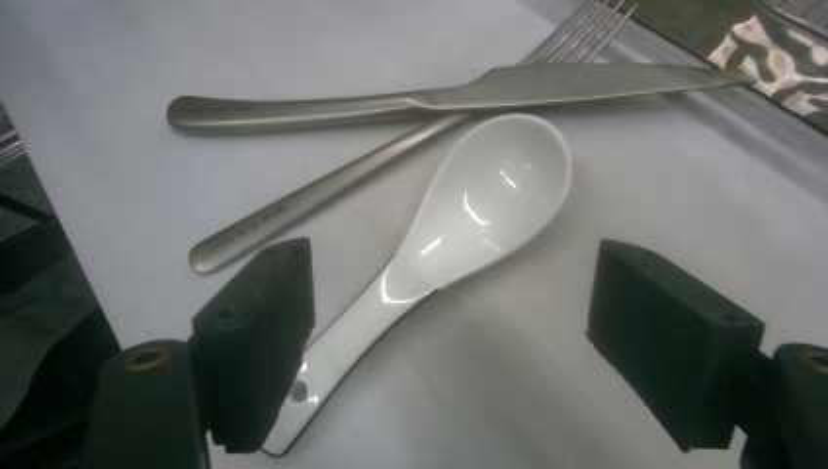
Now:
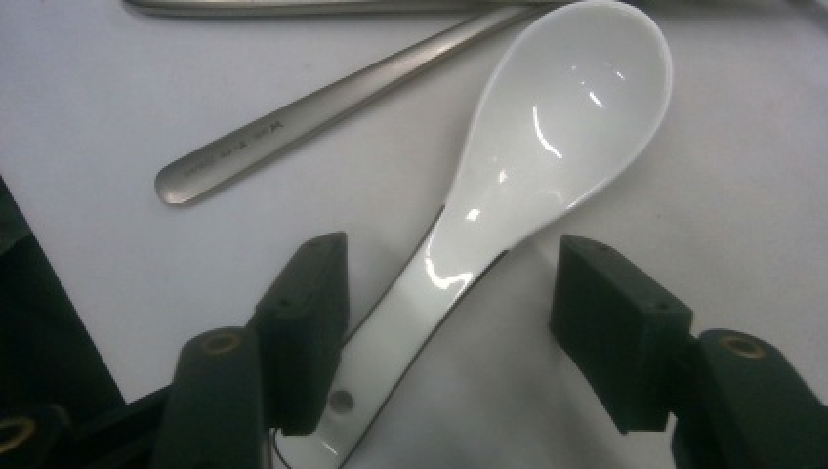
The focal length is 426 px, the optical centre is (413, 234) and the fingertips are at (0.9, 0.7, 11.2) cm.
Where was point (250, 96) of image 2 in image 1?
[261, 189]
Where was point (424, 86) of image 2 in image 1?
[392, 175]
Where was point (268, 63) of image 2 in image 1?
[275, 164]
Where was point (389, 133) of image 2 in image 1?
[363, 212]
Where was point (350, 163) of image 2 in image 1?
[334, 235]
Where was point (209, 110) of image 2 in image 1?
[231, 201]
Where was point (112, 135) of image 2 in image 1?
[158, 223]
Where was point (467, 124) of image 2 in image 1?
[420, 200]
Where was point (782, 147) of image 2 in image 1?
[670, 207]
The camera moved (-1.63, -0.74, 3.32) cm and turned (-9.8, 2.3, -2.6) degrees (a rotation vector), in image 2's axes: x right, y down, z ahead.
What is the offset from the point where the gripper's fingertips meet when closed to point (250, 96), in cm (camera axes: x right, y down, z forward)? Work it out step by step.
In image 1: (261, 189)
Lens distortion: small
Corrected for the turn = (261, 189) rotated by (9.8, -2.3, 2.6) degrees = (240, 104)
Parallax in x = 240 - 250 = -10 px
Pixels from centre = 240 - 413 = -173 px
Depth = (focal length * move right - pixels from centre * move ahead) / parallax = (426 * (-1.63) - (-173) * 3.32) / (-10) = (-694.38 - (-574.36)) / (-10) = -120.02 / (-10) = 12.0 cm
Right of the camera = (x - centre x) * depth / focal length = (250 - 413) * 12.0 / 426 = -4.6 cm
Down from the camera = (y - centre y) * depth / focal length = (96 - 234) * 12.0 / 426 = -3.9 cm
From the fingertips = (right, down, depth) - fingertips = (-4.6, -3.9, 12.0) - (0.9, 0.7, 11.2) = (-5.5, -4.6, 0.8) cm
Between the fingers? no
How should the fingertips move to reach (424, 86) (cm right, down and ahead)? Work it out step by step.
In image 1: (392, 175)
Lens distortion: small
Corrected for the turn = (392, 175) rotated by (9.8, -2.3, 2.6) degrees = (378, 97)
Parallax in x = 378 - 424 = -46 px
Pixels from centre = 378 - 413 = -35 px
Depth = (focal length * move right - pixels from centre * move ahead) / parallax = (426 * (-1.63) - (-35) * 3.32) / (-46) = (-694.38 - (-116.2)) / (-46) = -578.18 / (-46) = 12.6 cm
Right of the camera = (x - centre x) * depth / focal length = (424 - 413) * 12.6 / 426 = 0.3 cm
Down from the camera = (y - centre y) * depth / focal length = (86 - 234) * 12.6 / 426 = -4.4 cm
From the fingertips = (right, down, depth) - fingertips = (0.3, -4.4, 12.6) - (0.9, 0.7, 11.2) = (-0.6, -5.1, 1.4) cm
Between the fingers? no
